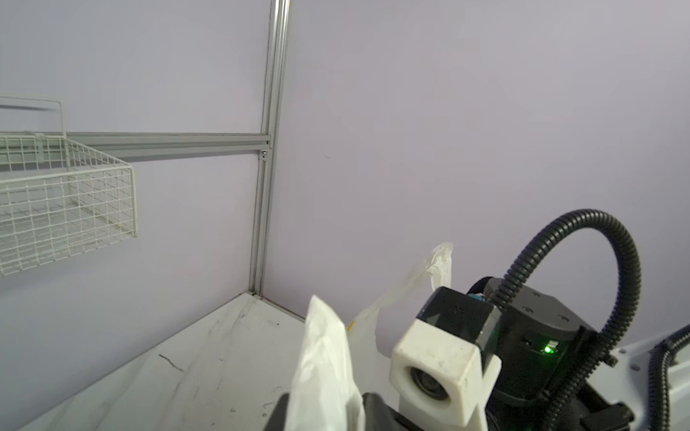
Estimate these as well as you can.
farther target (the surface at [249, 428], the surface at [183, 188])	the surface at [183, 188]
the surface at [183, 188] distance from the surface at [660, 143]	814 millimetres
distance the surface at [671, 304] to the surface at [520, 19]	509 millimetres
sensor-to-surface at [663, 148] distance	523 millimetres
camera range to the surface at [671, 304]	553 millimetres
